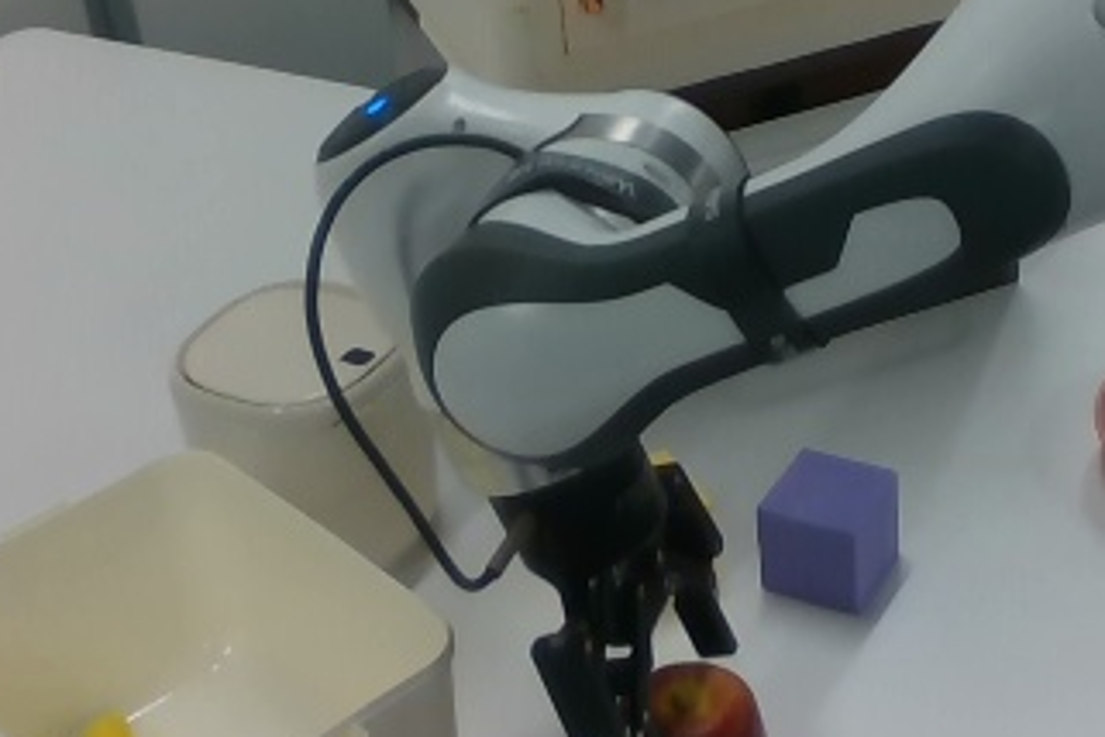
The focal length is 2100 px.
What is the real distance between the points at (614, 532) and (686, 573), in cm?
8.2
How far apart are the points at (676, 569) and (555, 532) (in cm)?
8.8
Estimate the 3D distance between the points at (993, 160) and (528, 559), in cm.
35.1
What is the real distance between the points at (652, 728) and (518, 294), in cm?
29.5
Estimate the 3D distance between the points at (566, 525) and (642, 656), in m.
0.077
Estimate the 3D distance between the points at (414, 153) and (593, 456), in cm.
15.1
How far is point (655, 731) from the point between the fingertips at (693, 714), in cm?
5.8
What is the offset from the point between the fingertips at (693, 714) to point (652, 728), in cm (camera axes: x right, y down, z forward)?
-2.1, -0.5, -5.6
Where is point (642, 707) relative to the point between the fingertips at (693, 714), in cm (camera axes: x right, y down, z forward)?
-2.6, -1.6, -6.4
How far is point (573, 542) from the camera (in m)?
0.932
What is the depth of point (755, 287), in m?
0.726
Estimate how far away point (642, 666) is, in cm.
95.8
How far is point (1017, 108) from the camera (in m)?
0.691
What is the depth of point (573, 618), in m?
0.951
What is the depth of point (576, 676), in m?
0.931
